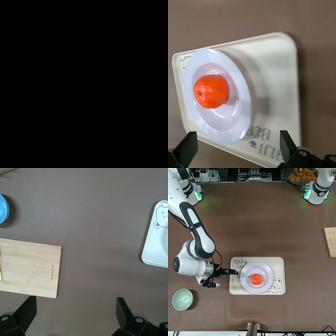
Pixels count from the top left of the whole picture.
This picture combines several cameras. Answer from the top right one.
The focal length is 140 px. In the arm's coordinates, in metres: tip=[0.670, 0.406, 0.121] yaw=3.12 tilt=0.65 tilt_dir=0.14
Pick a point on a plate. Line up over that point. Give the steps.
Plate: pixel (240, 113)
Going straight down, the gripper lands at: (280, 102)
Error right in the image ≈ -0.088 m
Error up in the image ≈ -0.042 m
Image right, in the arm's axes = (cos(yaw), sin(yaw)) = (cos(3.12), sin(3.12)) = (-1.000, 0.022)
Image up, in the arm's axes = (-sin(yaw), cos(yaw)) = (-0.022, -1.000)
Move = error right × image right + error up × image up = -0.088 × (-1.000, 0.022) + (-0.042) × (-0.022, -1.000) = (0.089, 0.040) m
Goal = tip + move = (0.670, 0.406) + (0.089, 0.040) = (0.759, 0.446) m
Length of the move = √(0.089² + 0.040²) = 0.098 m
Lined up before moving (within 0.02 m)? 0.098 ≥ 0.02, so no
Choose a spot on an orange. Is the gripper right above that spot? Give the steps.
Orange: pixel (211, 91)
Going straight down, the gripper lands at: (280, 102)
Error right in the image ≈ -0.125 m
Error up in the image ≈ 0.014 m
Image right, in the arm's axes = (cos(yaw), sin(yaw)) = (cos(3.12), sin(3.12)) = (-1.000, 0.022)
Image up, in the arm's axes = (-sin(yaw), cos(yaw)) = (-0.022, -1.000)
Move = error right × image right + error up × image up = -0.125 × (-1.000, 0.022) + 0.014 × (-0.022, -1.000) = (0.125, -0.017) m
Goal = tip + move = (0.670, 0.406) + (0.125, -0.017) = (0.795, 0.389) m
Length of the move = √(0.125² + (-0.017)²) = 0.126 m
Lined up (within 0.02 m)? 0.126 ≥ 0.02, so no
